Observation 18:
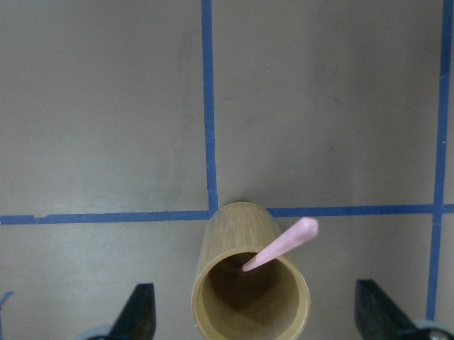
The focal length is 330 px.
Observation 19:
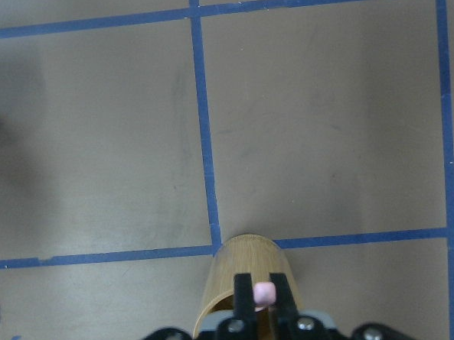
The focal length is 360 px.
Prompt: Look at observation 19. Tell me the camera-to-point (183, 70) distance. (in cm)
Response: 35.0 cm

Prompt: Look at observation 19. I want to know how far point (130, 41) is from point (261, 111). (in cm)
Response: 14.6 cm

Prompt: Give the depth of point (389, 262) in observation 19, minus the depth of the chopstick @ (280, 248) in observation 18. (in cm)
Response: 19.1 cm

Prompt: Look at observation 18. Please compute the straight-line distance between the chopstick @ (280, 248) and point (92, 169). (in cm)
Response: 24.4 cm

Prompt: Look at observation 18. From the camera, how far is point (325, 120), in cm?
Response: 33.2 cm

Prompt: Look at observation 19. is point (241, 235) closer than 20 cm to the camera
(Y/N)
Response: N

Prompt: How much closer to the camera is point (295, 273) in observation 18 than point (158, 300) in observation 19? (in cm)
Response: 15.7 cm

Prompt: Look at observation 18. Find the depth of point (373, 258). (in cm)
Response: 35.4 cm

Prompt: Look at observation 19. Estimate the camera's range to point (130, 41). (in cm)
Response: 35.0 cm

